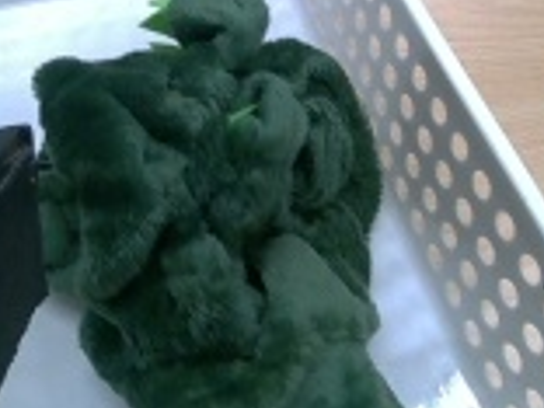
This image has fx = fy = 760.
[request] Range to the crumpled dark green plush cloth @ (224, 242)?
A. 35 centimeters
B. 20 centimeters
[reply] B.
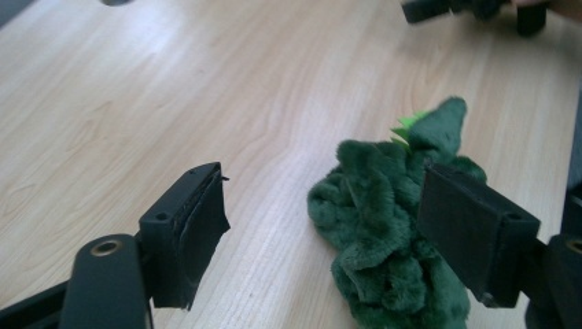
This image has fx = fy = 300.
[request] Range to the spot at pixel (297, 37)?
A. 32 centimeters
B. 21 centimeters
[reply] A.
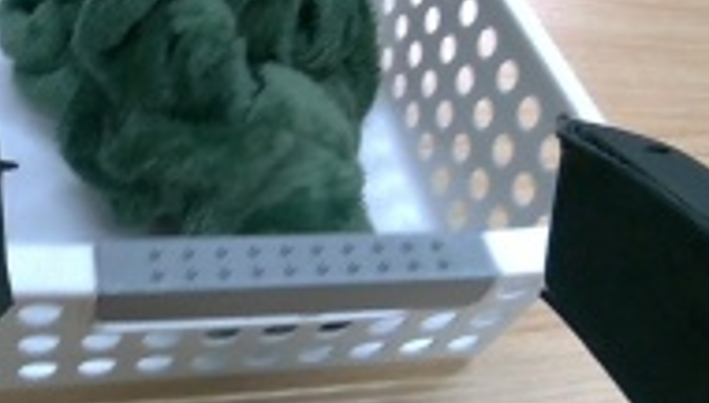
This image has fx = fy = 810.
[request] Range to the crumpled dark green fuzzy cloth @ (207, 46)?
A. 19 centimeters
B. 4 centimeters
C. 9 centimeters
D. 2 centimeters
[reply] A.
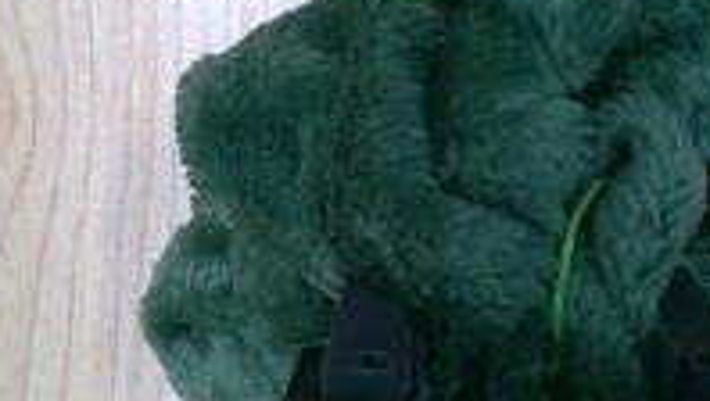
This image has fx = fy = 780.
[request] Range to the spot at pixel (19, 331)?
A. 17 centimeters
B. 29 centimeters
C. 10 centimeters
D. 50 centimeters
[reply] A.
